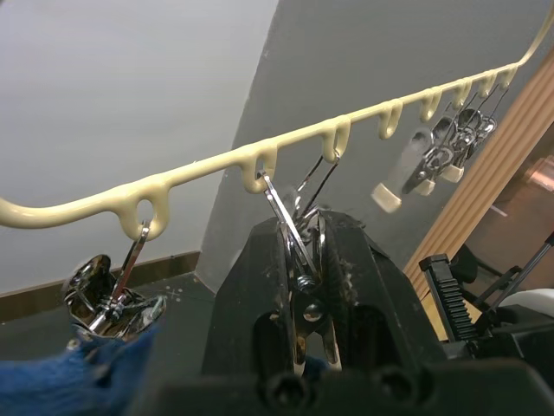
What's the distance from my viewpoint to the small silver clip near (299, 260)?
3.5 in
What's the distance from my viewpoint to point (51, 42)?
23.7 in
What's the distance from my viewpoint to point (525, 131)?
15.1 in
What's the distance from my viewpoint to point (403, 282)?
2.8 in
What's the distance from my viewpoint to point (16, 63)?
23.2 in
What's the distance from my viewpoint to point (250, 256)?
3.1 in
